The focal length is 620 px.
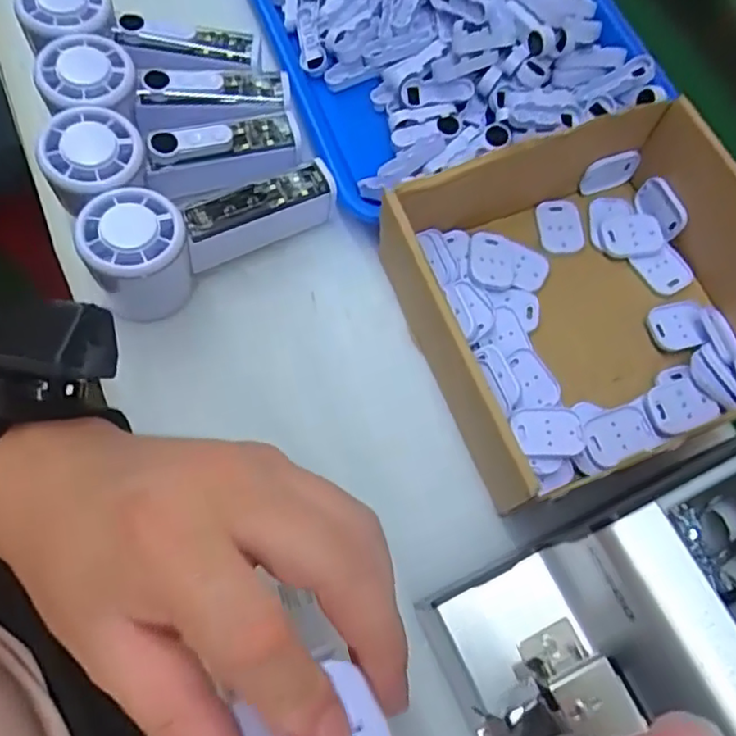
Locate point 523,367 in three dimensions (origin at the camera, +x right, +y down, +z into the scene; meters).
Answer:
(0.092, 0.000, 0.367)

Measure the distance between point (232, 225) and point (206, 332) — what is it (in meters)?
0.069

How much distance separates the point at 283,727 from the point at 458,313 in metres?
0.254

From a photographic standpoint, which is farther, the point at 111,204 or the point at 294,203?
the point at 294,203

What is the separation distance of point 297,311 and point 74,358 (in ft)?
0.610

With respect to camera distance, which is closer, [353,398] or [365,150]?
[353,398]

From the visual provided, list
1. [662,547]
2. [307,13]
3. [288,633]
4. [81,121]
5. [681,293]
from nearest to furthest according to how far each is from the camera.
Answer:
[288,633]
[662,547]
[81,121]
[681,293]
[307,13]

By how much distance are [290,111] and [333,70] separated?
70 mm

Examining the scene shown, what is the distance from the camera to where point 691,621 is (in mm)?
204

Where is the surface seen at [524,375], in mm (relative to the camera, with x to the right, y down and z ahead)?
(93, 5, 366)

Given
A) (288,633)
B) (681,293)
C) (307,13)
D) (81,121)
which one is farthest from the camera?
(307,13)

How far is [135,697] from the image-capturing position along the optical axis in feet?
0.585

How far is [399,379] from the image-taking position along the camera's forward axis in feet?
1.244

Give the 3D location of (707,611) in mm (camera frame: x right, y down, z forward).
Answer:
(111, 80, 203)

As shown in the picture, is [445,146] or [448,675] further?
[445,146]

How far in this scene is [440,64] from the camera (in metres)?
0.432

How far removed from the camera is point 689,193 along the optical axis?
15.25 inches

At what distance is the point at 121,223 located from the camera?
0.341 metres

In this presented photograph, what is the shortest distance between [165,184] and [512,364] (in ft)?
0.778

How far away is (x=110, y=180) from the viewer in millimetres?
349

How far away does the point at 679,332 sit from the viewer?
1.268 feet

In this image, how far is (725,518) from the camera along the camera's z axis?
29.2 cm

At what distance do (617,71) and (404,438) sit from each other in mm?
304
